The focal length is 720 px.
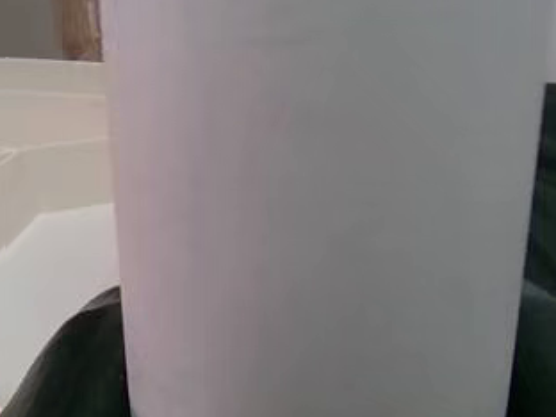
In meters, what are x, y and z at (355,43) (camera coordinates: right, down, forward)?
(0.005, -0.011, 0.051)

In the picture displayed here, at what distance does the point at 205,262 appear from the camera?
0.178 ft

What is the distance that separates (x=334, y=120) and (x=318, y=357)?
17 mm

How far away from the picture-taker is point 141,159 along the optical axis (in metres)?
0.057

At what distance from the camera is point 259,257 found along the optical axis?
5.3cm

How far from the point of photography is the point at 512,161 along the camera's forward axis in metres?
0.057

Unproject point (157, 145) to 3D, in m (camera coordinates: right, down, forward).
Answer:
(-0.009, -0.005, 0.056)

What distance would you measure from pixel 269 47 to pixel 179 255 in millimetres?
17

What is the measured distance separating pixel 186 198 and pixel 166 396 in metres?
0.016

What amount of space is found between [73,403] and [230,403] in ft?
0.052

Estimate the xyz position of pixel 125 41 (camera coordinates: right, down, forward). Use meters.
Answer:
(-0.012, -0.013, 0.057)

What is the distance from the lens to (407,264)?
54mm

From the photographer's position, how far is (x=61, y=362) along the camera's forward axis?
6.7cm

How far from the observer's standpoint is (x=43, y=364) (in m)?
0.068

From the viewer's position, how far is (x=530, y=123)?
0.058 metres

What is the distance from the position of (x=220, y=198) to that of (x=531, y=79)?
2.6 centimetres

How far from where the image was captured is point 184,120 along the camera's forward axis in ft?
0.178
